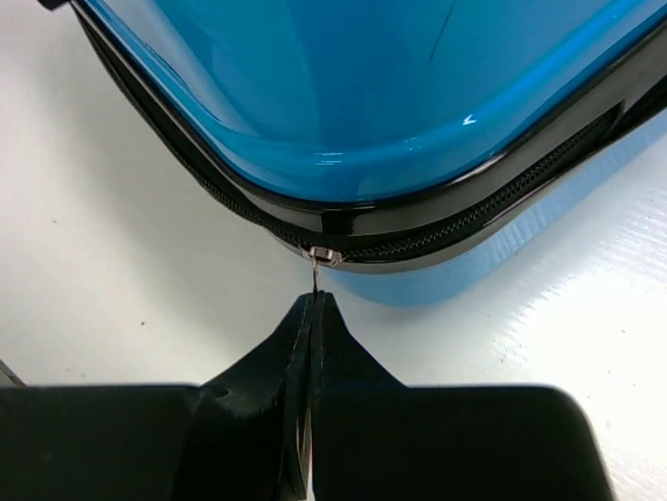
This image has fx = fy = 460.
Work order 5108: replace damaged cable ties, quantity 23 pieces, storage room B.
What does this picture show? A black gripper holds the pull of a zipper on a glossy blue case with black trim, which rests on a pale surface.
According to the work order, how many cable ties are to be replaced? 23 pieces
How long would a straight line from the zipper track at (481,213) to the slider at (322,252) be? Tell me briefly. Straight-line distance, the zipper track at (481,213) to the slider at (322,252): 0.052 m.
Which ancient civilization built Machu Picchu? The Inca
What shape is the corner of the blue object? The corner is rounded.
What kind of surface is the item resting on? It is resting on a smooth, whitish surface with a slight shine and a few small specks.
